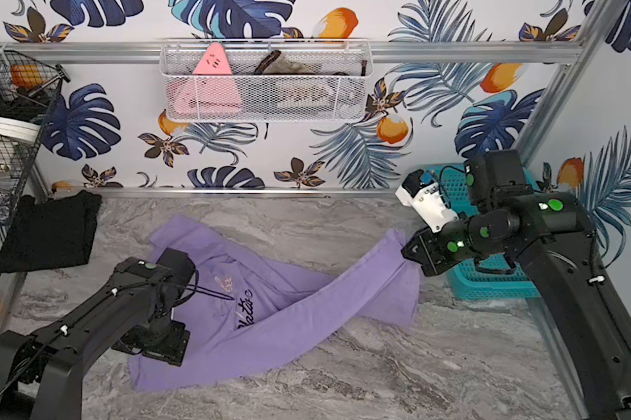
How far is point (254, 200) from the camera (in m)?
1.232
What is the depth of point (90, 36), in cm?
94.2
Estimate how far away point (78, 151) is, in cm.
118.4
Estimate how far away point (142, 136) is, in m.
1.151
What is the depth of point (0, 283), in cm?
107.2
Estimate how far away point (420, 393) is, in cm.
91.3
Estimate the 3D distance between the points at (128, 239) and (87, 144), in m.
0.257
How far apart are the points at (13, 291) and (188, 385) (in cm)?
49.8
